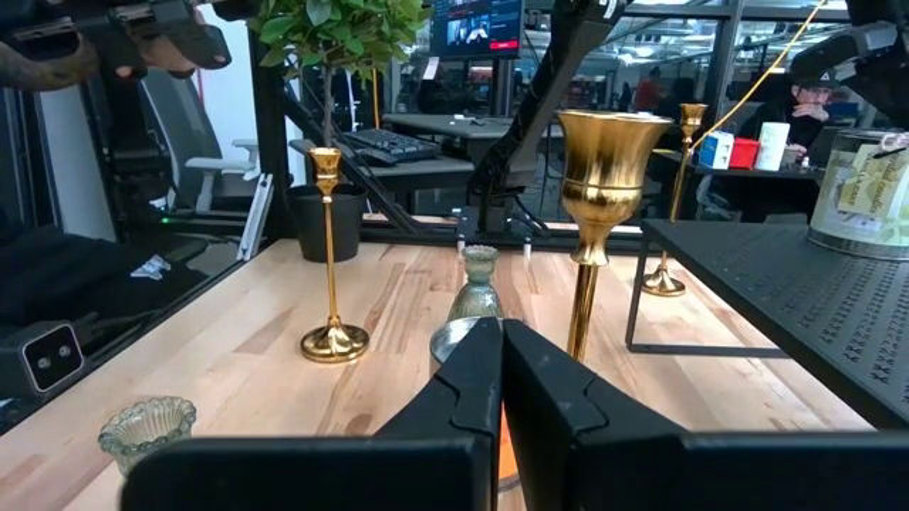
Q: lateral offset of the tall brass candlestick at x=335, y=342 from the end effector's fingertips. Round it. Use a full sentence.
Measured left/right from the fingertips, the tall brass candlestick at x=335, y=342 sits 0.14 meters to the left.
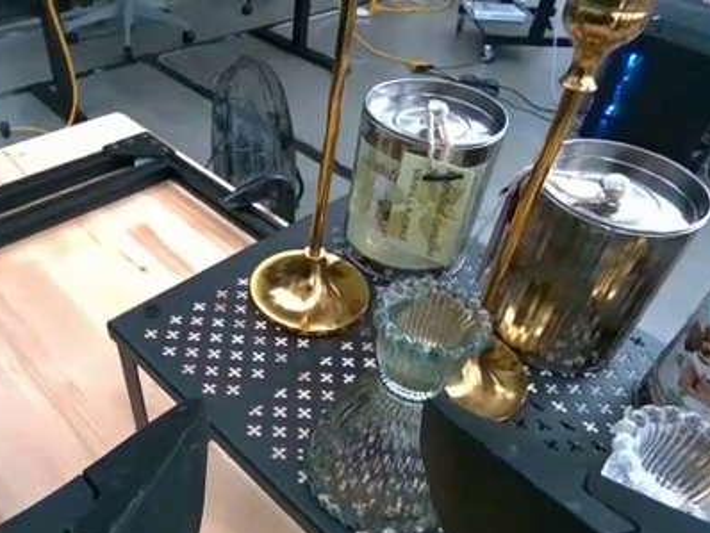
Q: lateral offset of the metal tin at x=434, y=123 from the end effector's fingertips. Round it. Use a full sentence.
Measured left/right from the fingertips, the metal tin at x=434, y=123 sits 0.07 meters to the right.
